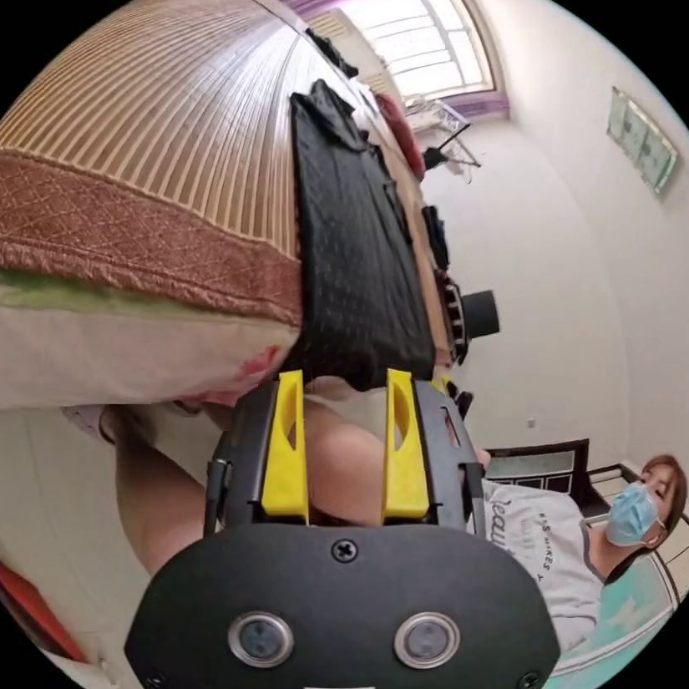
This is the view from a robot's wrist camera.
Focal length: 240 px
Relative to the camera, point (265, 189) sits at a depth of 0.23 m.
From the viewpoint of this photo, point (528, 310) is 2.74 m away.
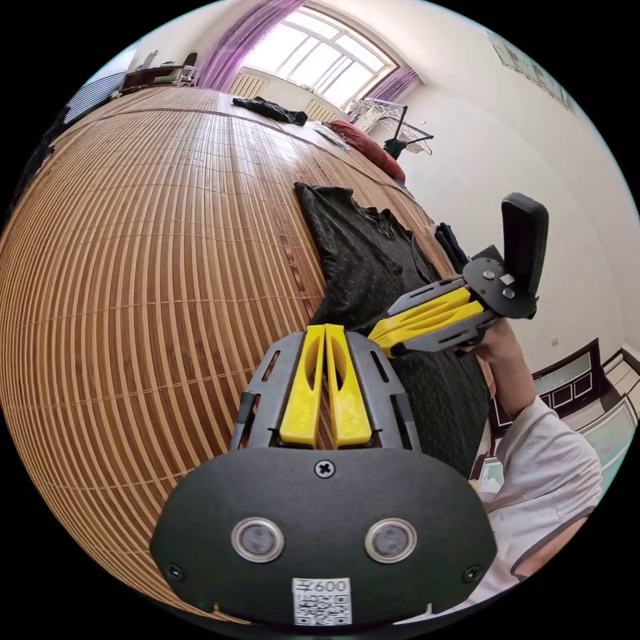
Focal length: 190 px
Relative to the camera, point (403, 283) sits at a depth of 0.42 m.
From the viewpoint of this photo, point (423, 361) is 0.34 m away.
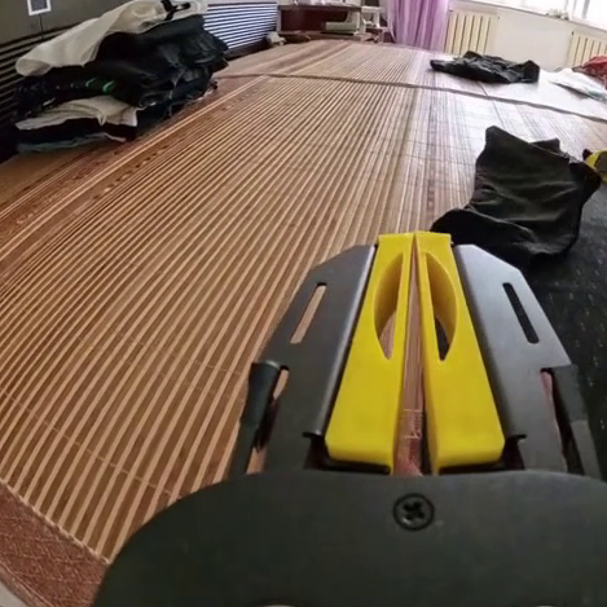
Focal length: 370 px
Relative to the camera, point (307, 435) sits at a depth of 0.07 m.
From the viewpoint of this photo, point (453, 392) is 0.07 m away.
